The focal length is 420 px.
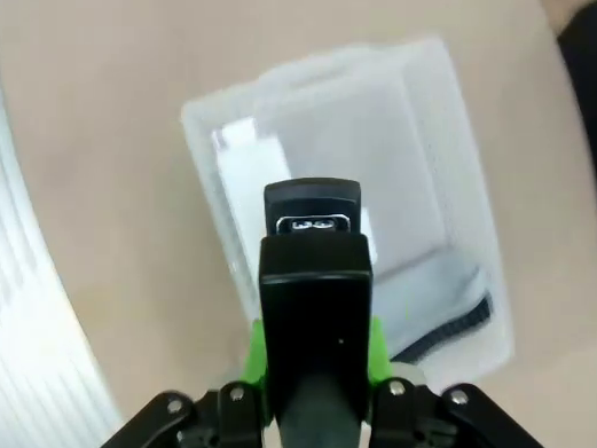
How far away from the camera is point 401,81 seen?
0.374 meters

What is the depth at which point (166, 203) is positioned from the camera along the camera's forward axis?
1.179 feet

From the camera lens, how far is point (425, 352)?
0.302m

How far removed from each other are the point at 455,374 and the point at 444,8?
367 mm

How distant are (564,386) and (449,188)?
34.5 cm

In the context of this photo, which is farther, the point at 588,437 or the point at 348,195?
the point at 588,437

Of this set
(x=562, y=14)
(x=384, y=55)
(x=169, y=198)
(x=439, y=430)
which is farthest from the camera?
(x=562, y=14)

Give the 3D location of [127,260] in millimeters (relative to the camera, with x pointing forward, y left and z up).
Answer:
(358, 156, -34)

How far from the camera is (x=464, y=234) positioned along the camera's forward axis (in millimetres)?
350

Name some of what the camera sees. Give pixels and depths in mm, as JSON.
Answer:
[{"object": "basket", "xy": [307, 78], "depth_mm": 301}, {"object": "stapler", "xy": [315, 267], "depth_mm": 109}]

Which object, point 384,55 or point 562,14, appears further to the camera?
point 562,14

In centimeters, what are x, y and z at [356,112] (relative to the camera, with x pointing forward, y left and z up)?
(37.3, -5.4, 10.3)

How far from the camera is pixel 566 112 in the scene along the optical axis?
41.0 cm

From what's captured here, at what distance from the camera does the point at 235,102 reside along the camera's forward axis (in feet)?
0.968

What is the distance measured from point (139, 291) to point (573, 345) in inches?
20.45

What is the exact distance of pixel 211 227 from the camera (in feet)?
1.203

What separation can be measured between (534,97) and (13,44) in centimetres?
56.5

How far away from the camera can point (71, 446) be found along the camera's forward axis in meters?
0.496
